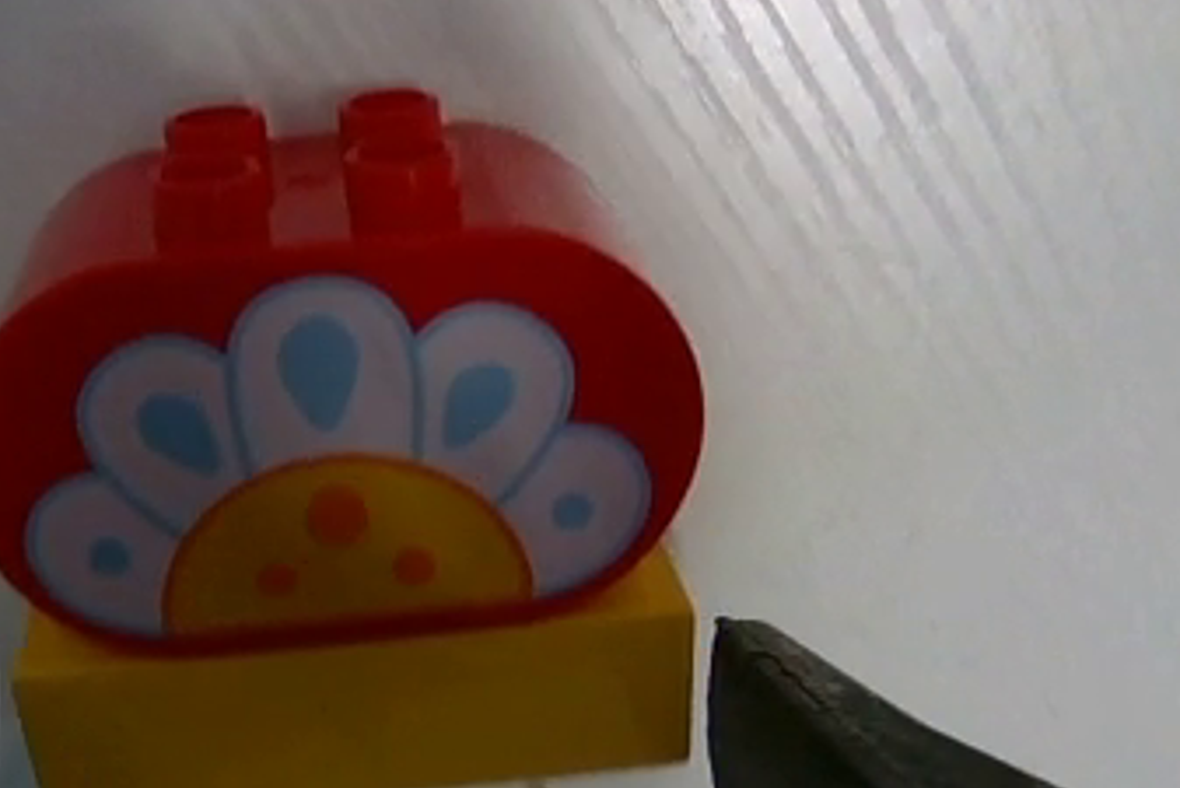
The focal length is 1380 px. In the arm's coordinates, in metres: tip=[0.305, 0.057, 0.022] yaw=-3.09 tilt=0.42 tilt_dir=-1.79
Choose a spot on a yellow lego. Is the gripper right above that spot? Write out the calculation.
Yellow lego: pixel (351, 698)
Going straight down, the gripper lands at: (344, 647)
Offset right in the picture ≈ -0.001 m
Offset up in the picture ≈ 0.007 m, after correcting for the viewing angle (in raw pixels, the point is below the landing spot)
Picture right, in the arm's axes = (cos(yaw), sin(yaw)) = (cos(-3.09), sin(-3.09)) = (-0.999, -0.052)
Picture up, in the arm's axes = (-sin(yaw), cos(yaw)) = (0.052, -0.999)
Move = offset right · picture right + offset up · picture up = -0.001 · (-0.999, -0.052) + 0.007 · (0.052, -0.999) = (0.001, -0.007) m
Goal = tip + move = (0.305, 0.057) + (0.001, -0.007) = (0.306, 0.050) m
Length of the move = √(0.001² + (-0.007)²) = 0.007 m
Lined up (within 0.02 m)? 0.007 < 0.02, so yes
